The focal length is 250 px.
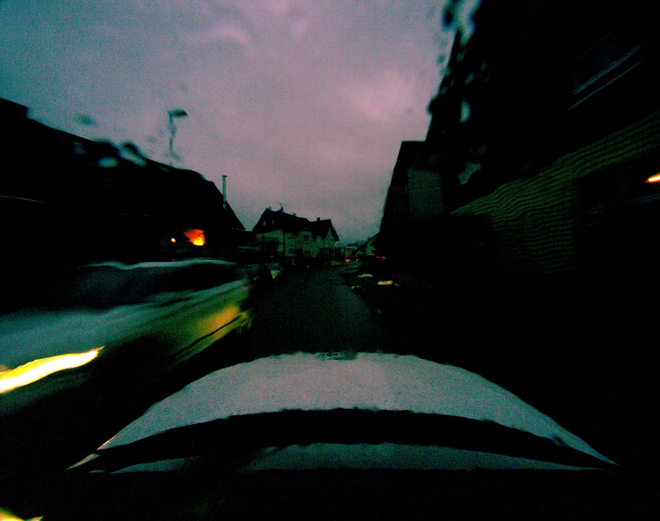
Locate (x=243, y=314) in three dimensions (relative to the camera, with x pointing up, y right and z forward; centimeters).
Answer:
(-106, -178, 480)

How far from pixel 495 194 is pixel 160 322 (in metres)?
9.53

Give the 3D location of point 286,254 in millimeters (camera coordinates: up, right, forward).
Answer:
(835, -9131, 47269)

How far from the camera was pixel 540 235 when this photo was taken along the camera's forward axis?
21.6 feet

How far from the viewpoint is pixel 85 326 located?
2.47 m

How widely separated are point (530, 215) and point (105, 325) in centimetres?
911

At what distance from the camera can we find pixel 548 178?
20.5 feet

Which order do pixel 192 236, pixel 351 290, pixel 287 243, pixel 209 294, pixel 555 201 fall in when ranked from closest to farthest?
pixel 209 294, pixel 555 201, pixel 351 290, pixel 192 236, pixel 287 243

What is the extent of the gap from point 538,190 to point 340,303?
660 centimetres

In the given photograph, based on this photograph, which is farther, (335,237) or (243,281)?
(335,237)

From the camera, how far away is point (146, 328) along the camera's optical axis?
2.63 meters

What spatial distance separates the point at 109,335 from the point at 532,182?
9.24 metres

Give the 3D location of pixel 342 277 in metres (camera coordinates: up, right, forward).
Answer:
(-1.59, 0.68, 21.55)

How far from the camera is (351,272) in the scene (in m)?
26.5

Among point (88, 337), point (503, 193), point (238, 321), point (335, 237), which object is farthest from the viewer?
point (335, 237)

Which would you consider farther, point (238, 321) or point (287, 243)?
point (287, 243)

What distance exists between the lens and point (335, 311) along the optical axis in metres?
7.55

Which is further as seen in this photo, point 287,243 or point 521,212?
point 287,243

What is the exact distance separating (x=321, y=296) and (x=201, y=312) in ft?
24.5

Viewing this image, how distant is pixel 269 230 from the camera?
48.5m

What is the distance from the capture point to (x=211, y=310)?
3711 mm

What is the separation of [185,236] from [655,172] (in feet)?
77.3

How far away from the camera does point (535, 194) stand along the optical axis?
6675 millimetres
